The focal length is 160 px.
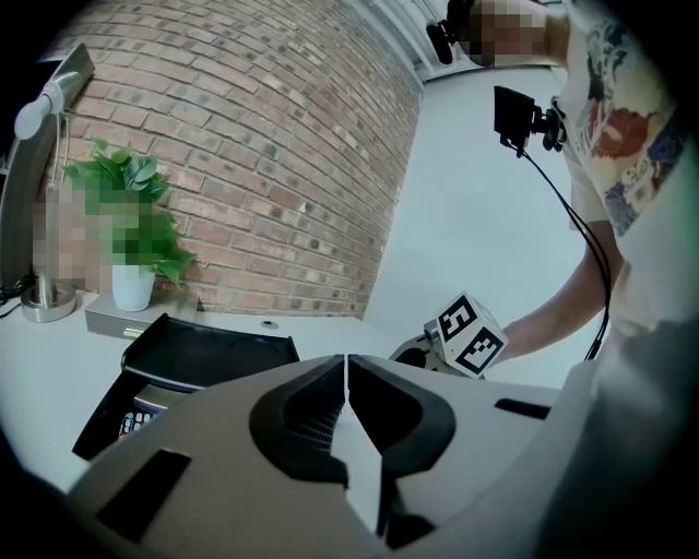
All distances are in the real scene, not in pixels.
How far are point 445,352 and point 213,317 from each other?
1.789 feet

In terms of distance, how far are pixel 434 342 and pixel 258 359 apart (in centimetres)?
26.2

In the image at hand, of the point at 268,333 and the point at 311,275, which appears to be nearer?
the point at 268,333

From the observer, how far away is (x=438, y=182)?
754 mm

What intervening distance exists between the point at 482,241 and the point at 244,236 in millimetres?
913

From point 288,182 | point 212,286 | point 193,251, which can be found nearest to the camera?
point 193,251

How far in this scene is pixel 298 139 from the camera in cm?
44.8

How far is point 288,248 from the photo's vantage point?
54.1cm

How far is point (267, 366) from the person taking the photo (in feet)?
0.703

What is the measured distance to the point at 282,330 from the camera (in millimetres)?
479

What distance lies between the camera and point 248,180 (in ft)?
1.299

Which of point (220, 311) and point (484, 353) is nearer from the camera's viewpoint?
point (484, 353)

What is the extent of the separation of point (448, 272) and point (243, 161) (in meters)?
0.882

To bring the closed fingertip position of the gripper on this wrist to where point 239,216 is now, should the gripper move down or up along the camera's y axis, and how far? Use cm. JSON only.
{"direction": "up", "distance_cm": 22.4}

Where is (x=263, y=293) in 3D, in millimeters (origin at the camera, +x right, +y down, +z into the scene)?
(-279, 57, 517)

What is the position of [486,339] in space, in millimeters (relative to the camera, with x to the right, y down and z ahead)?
(156, 70, 146)

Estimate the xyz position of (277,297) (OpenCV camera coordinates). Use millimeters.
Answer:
(-244, 75, 555)

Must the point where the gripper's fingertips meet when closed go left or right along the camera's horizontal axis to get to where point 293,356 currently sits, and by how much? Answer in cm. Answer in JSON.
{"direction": "left", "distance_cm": 10.1}

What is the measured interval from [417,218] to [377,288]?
0.440 m

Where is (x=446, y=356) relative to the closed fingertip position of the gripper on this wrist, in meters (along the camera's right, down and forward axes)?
(0.106, 0.039, 0.053)

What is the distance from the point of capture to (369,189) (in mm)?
723

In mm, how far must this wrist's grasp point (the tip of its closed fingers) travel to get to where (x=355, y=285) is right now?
710

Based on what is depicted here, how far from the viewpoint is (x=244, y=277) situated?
461 millimetres

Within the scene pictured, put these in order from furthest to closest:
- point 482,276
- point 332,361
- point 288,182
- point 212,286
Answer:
1. point 482,276
2. point 288,182
3. point 212,286
4. point 332,361

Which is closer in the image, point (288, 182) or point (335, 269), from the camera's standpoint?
point (288, 182)

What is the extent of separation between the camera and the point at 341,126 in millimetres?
530

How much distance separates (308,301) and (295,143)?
58.1cm
